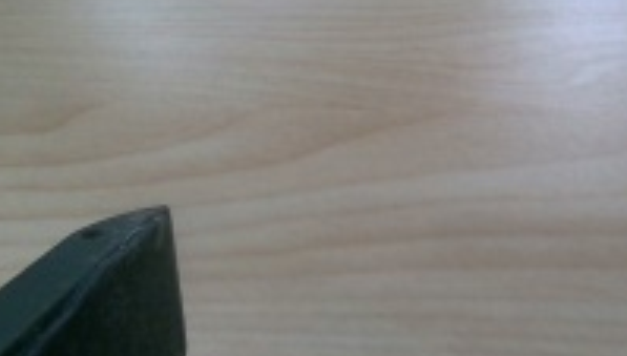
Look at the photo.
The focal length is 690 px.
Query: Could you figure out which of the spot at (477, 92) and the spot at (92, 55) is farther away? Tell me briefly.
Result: That's the spot at (92, 55).
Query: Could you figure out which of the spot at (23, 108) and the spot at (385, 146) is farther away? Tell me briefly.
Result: That's the spot at (23, 108).
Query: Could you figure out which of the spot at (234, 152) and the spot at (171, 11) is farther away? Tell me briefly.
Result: That's the spot at (171, 11).
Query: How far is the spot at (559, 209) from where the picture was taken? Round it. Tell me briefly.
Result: The spot at (559, 209) sits about 7 in away.
